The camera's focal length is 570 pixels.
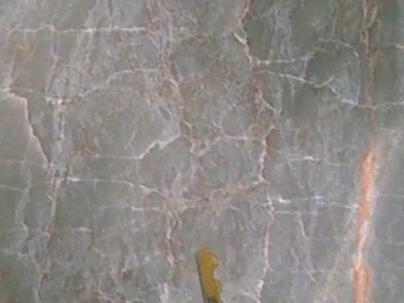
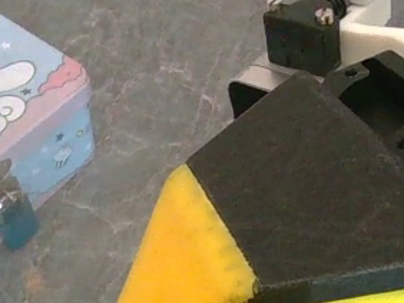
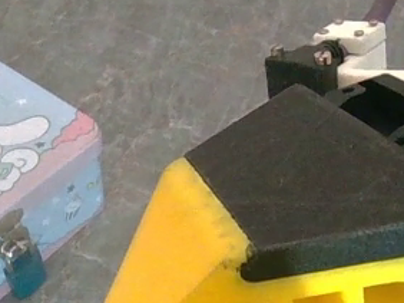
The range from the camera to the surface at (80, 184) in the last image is 374 mm.
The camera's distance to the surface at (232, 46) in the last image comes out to 571 mm.
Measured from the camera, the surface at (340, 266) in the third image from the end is 155 mm away.
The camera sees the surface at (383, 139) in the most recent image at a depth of 95 mm.
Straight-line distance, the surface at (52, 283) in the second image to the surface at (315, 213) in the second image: 293 mm.
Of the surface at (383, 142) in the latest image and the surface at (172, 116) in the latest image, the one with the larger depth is the surface at (172, 116) in the latest image.
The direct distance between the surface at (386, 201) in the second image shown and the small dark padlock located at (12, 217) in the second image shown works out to 301 mm.
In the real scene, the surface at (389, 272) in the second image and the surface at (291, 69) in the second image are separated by 106 mm, point to point.
